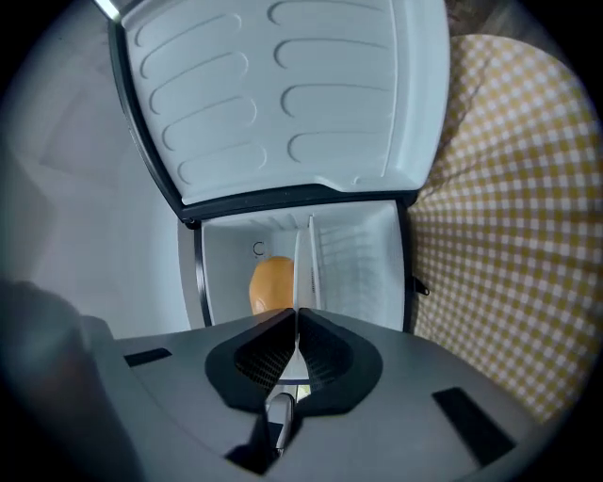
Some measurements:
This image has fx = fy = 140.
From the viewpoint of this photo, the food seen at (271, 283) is 5 in away.
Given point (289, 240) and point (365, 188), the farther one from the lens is point (289, 240).
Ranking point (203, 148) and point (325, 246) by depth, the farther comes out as point (325, 246).
